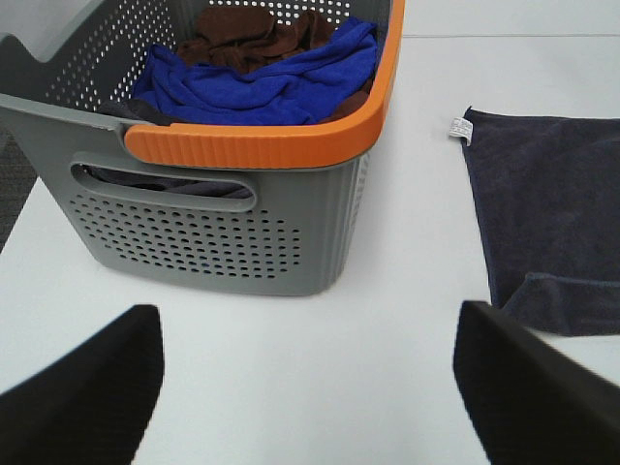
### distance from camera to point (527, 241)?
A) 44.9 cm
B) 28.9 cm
A

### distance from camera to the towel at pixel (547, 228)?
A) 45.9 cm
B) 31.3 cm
A

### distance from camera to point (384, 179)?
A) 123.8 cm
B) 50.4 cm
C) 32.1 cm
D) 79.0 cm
B

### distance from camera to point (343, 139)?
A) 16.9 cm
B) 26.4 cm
B

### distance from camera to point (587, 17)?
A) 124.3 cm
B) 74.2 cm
B

